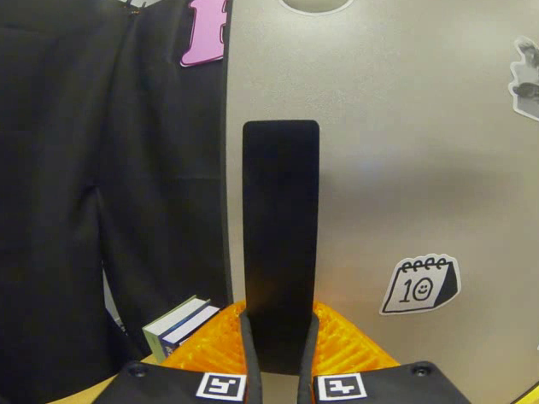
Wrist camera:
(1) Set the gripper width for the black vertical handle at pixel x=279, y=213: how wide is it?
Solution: Somewhere near 3.1 cm.
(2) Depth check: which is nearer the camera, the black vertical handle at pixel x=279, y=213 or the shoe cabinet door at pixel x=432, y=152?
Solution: The black vertical handle is in front.
